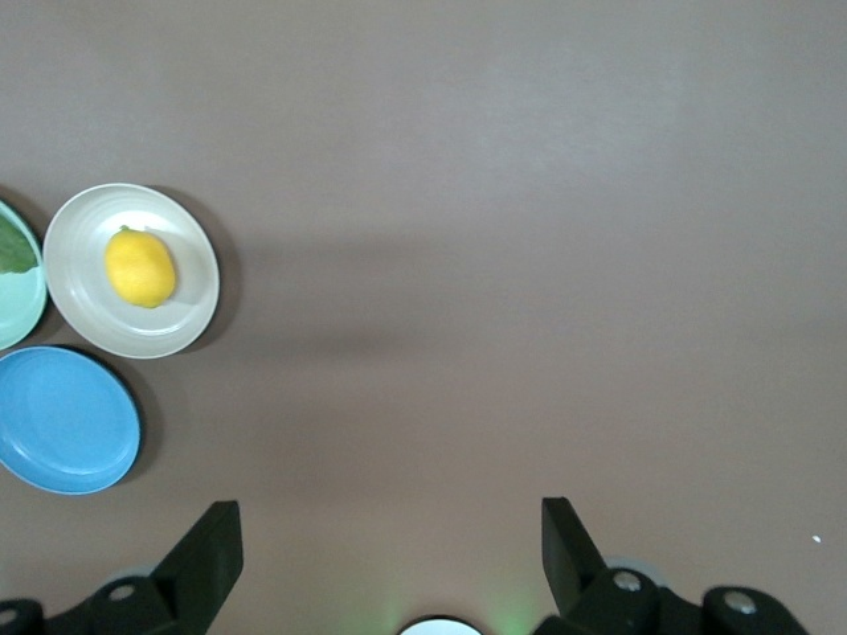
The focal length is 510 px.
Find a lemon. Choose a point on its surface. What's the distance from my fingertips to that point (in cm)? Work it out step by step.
Where the fingertips would meet: pixel (393, 506), depth ≈ 16.4 cm
Lemon: pixel (139, 265), depth ≈ 51.4 cm
Ahead = object depth - fingertip depth = 51.4 - 16.4 = 35.0 cm
Right of the fingertips ≈ -27.9 cm
Down from the fingertips ≈ -11.5 cm
Straight-line distance = sqrt(ahead^2 + right^2 + down^2) = sqrt(35.0^2 + (-27.9)^2 + (-11.5)^2) = 46.2 cm
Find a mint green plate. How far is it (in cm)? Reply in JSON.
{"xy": [21, 290], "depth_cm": 57.6}
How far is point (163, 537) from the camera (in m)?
0.674
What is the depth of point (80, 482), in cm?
62.4
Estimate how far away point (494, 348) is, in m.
0.587
